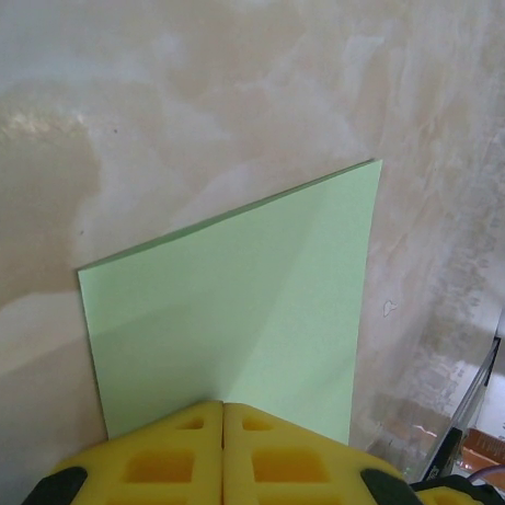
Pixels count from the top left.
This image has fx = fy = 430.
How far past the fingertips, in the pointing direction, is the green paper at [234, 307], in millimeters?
9 millimetres
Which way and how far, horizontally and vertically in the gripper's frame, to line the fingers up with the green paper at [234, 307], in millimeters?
right 2 millimetres / up 24 millimetres
